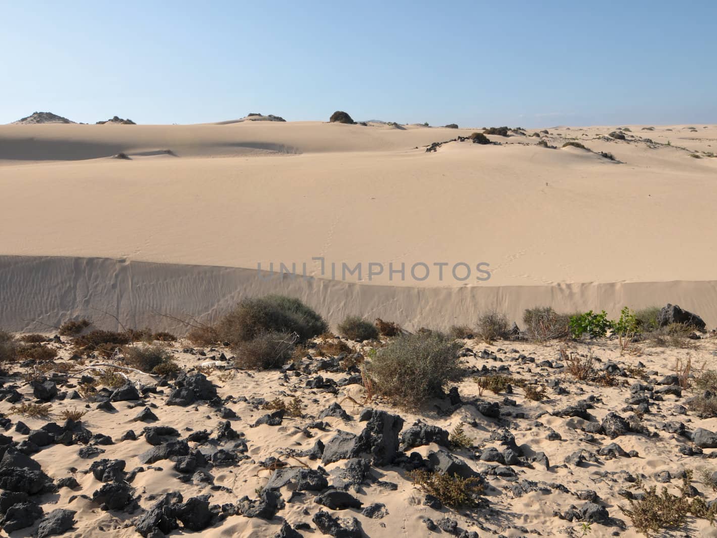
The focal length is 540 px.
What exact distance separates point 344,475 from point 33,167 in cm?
2212

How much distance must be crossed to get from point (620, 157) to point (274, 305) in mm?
27200

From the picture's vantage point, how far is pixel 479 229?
1424 cm

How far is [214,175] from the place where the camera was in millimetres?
18663

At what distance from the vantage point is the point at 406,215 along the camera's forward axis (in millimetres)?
15166

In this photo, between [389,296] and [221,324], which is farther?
[389,296]

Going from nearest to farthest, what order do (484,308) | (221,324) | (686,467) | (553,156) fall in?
(686,467), (221,324), (484,308), (553,156)

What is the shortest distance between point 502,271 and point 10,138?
109 feet

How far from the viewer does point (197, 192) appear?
16.6m

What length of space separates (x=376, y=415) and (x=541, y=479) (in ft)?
4.25

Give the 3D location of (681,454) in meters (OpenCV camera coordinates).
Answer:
(2.55, 1.47, 4.21)

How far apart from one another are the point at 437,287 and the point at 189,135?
97.5 feet

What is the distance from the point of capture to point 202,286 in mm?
11061

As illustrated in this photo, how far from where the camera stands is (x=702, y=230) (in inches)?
546

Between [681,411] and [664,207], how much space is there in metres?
12.4

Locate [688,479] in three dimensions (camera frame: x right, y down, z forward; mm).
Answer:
(2317, 1477, 3745)

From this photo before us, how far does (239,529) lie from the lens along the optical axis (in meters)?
3.31

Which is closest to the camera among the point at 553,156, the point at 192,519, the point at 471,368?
the point at 192,519

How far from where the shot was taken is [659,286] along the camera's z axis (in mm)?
10740

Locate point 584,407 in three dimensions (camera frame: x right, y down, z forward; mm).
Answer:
(2161, 1318, 5122)

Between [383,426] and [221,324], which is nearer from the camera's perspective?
[383,426]

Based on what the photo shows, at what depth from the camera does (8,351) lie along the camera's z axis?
7.01 metres

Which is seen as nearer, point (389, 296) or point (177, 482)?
point (177, 482)
